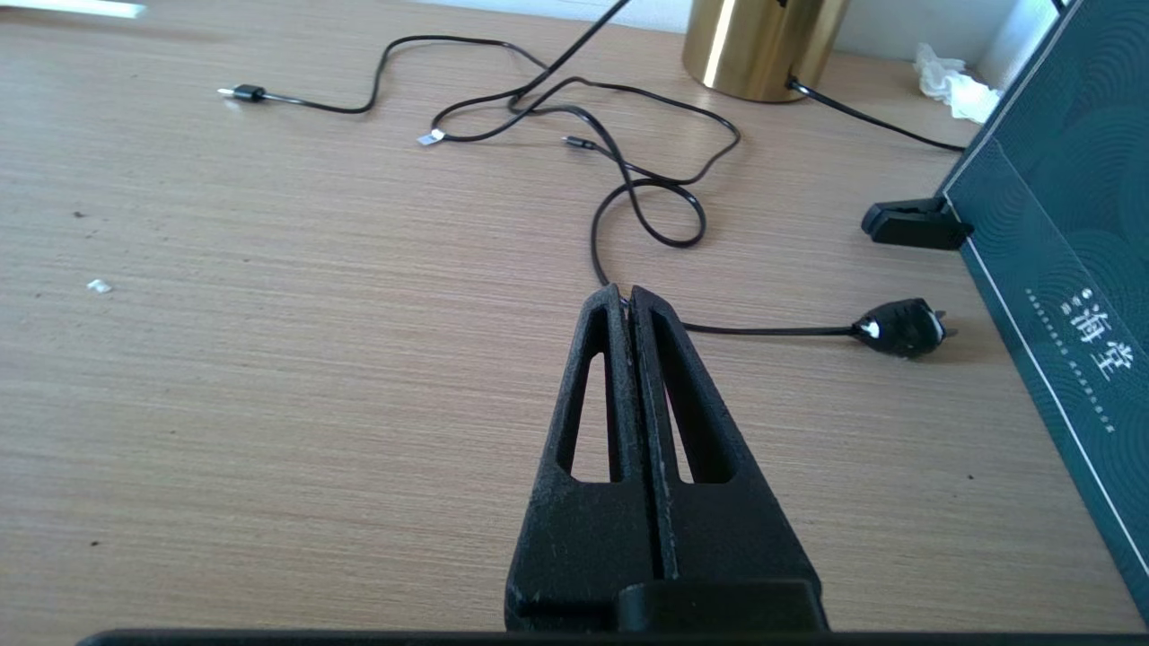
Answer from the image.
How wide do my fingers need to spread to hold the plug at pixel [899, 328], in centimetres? That'd be about 4.1 cm.
